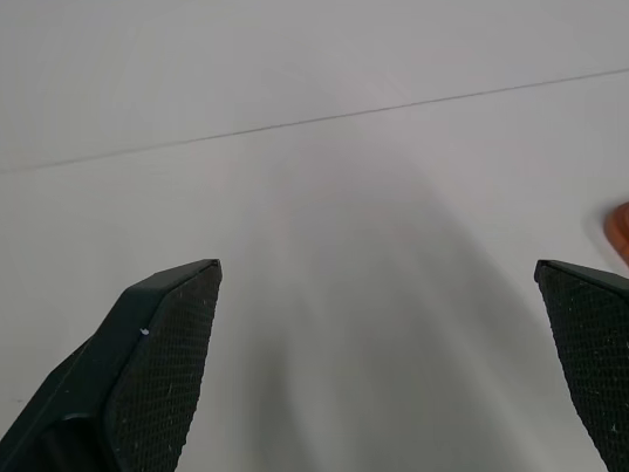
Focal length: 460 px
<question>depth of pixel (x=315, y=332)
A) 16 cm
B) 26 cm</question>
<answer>A) 16 cm</answer>
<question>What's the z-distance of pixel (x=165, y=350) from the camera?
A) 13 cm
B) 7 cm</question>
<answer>B) 7 cm</answer>
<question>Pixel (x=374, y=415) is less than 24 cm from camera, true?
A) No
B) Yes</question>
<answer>B) Yes</answer>
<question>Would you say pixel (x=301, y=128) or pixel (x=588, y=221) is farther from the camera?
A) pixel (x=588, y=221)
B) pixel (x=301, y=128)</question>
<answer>B) pixel (x=301, y=128)</answer>
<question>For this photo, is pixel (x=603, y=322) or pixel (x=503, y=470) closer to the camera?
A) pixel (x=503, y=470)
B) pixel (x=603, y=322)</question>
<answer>B) pixel (x=603, y=322)</answer>
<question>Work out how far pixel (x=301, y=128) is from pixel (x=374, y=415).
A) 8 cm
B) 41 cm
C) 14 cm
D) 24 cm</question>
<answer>C) 14 cm</answer>
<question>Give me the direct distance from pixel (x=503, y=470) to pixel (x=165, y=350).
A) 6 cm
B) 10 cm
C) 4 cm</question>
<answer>B) 10 cm</answer>
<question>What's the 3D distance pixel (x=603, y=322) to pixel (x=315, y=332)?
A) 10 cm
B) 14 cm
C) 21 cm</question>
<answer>A) 10 cm</answer>
